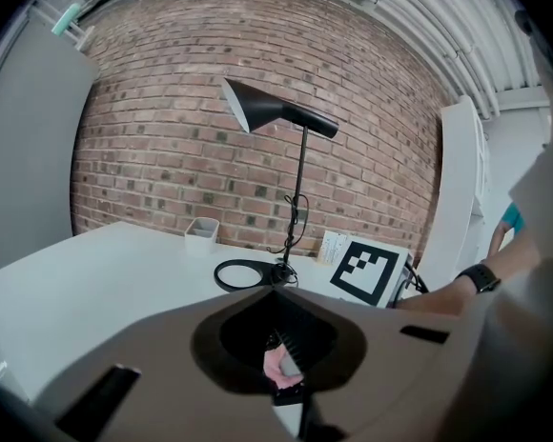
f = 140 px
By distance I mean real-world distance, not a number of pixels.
need distance pixel (366, 251) to pixel (231, 181)
Reply in plain English.
=> The distance from pixel (366, 251) to pixel (231, 181) is 0.488 metres.
What is the distance between the camera and pixel (235, 245)? Reply in plain English.
=> The scene depth at pixel (235, 245) is 0.561 metres.
Can you tell how far pixel (200, 268) is from the camera? Reply in plain English.
=> Measured from the camera, pixel (200, 268) is 0.354 metres away.
Find the depth of pixel (373, 299). Reply in plain English.
=> Seen from the camera, pixel (373, 299) lies at a depth of 0.097 metres.
